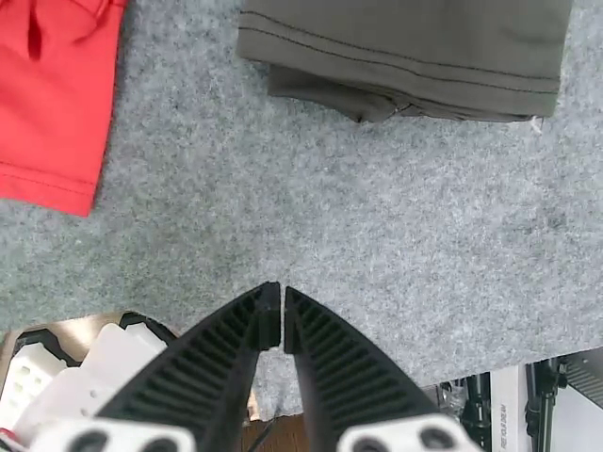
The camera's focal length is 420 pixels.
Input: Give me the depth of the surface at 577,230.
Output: 27.6 centimetres
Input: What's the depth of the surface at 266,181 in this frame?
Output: 23.4 centimetres
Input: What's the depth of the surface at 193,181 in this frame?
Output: 22.8 centimetres
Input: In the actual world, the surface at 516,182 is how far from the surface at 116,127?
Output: 22.9 centimetres
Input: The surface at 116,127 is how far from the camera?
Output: 21.5 centimetres
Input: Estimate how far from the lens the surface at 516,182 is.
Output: 26.0 centimetres
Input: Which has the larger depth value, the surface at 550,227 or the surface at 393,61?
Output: the surface at 550,227
